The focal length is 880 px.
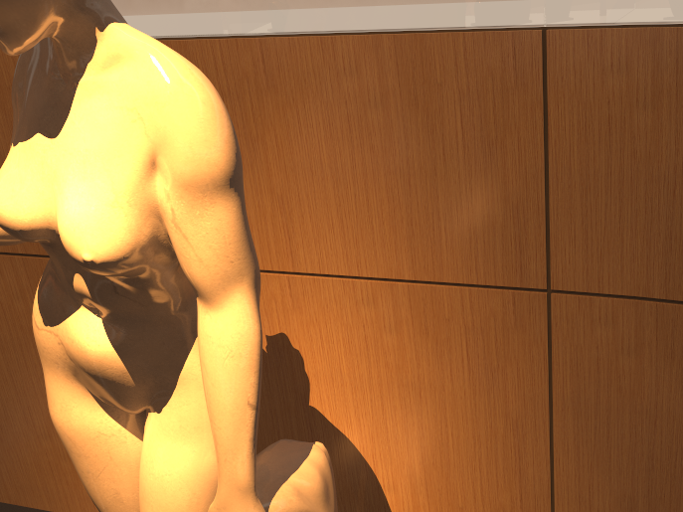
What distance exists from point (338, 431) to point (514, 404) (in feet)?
1.46

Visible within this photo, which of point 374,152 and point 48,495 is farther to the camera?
point 48,495

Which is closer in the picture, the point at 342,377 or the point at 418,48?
the point at 418,48

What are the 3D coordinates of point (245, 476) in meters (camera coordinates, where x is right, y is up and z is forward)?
(-0.13, -0.30, 1.22)

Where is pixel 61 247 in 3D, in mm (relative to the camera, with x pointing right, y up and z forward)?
(-391, 13, 1257)

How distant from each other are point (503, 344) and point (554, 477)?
1.12 feet

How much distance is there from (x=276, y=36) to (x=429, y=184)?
0.41 m

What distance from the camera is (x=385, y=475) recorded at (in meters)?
2.09

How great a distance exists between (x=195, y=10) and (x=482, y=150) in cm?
63

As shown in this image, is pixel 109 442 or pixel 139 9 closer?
pixel 109 442

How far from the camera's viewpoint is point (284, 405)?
211 centimetres

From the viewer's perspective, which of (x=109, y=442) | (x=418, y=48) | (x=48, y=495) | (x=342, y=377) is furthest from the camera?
(x=48, y=495)

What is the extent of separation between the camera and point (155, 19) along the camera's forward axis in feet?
5.91

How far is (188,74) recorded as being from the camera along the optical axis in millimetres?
1118

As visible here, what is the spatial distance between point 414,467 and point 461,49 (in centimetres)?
98

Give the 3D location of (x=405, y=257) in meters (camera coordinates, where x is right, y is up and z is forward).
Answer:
(0.13, 0.00, 1.82)

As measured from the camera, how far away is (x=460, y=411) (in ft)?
6.32

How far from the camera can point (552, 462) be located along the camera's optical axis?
190 cm

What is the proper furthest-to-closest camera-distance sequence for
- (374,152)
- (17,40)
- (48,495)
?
1. (48,495)
2. (374,152)
3. (17,40)

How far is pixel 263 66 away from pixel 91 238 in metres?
0.72

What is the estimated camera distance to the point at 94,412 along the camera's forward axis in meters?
1.48

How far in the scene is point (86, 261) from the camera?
3.81ft

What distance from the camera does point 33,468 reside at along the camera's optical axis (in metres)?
2.56
